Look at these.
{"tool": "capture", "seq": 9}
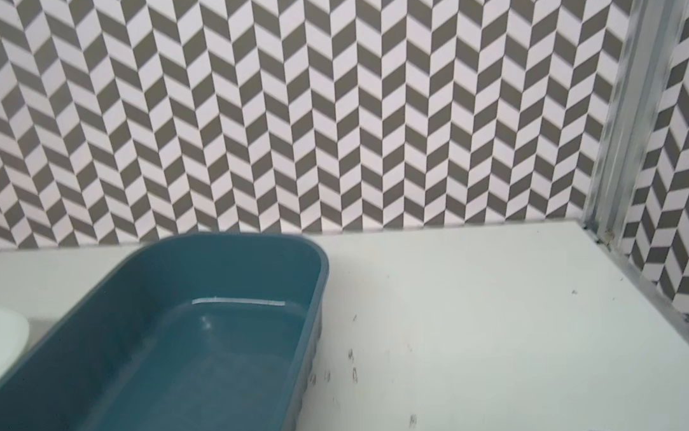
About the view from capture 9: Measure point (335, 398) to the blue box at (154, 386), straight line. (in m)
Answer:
Roughly 0.126 metres.
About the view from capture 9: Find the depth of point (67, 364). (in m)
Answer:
Roughly 0.255 metres.
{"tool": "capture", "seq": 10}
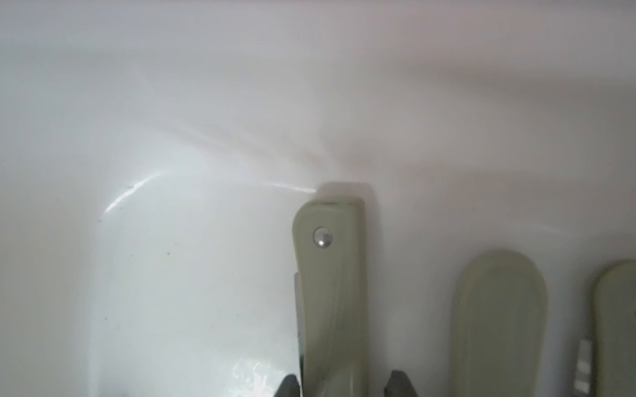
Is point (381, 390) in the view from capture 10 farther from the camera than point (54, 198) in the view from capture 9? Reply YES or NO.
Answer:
NO.
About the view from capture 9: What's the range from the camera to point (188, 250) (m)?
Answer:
Roughly 0.362 metres.
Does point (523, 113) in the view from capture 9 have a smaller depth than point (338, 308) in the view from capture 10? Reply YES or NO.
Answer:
NO.
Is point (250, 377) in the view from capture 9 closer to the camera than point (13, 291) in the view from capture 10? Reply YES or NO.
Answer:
NO.
